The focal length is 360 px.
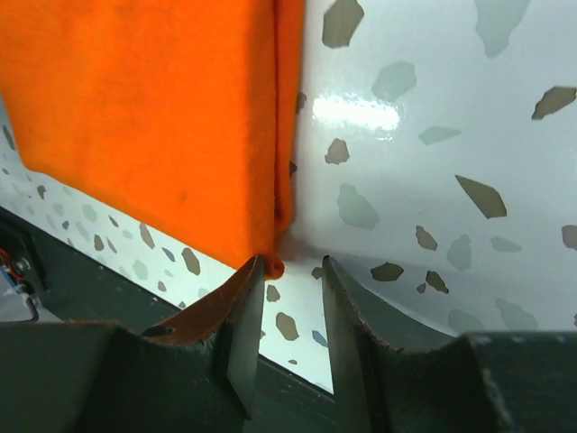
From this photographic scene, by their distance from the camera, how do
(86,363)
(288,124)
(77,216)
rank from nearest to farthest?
(86,363), (288,124), (77,216)

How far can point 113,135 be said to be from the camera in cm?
18.1

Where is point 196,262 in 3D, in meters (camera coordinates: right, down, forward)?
(-0.060, 0.024, 0.212)

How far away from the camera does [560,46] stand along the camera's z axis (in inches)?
3.32

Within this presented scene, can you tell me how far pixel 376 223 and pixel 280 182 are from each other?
1.59 inches

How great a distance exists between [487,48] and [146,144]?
0.143 metres

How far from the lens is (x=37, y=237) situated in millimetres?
343

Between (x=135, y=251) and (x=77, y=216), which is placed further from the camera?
(x=77, y=216)

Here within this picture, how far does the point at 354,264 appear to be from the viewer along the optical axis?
0.483 feet

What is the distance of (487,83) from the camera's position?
95mm

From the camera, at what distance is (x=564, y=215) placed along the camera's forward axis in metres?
0.099

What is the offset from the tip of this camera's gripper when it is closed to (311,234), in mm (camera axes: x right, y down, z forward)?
(8, -13, 4)

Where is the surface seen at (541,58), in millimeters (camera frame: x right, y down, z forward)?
(61, -41, 87)

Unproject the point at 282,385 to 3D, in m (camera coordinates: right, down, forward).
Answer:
(-0.008, 0.100, 0.215)

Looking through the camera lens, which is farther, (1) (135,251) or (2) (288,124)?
(1) (135,251)

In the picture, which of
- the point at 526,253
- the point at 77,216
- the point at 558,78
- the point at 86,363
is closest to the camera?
the point at 86,363

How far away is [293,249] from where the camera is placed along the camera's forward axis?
0.534 feet

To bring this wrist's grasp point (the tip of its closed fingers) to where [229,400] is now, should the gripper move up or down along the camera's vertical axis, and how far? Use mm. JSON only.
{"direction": "down", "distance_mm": 19}

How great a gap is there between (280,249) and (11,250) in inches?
14.47

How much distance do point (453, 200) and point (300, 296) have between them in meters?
0.088

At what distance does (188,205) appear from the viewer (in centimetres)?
16.7

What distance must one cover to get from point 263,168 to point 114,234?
0.559ft

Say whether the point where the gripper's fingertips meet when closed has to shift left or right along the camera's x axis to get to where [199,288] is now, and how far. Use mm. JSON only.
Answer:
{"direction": "left", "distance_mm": 59}

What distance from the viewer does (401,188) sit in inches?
4.80

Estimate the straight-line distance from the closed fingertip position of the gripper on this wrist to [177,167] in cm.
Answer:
6.9

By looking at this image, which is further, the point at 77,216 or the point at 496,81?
the point at 77,216

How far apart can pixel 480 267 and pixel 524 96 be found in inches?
2.16
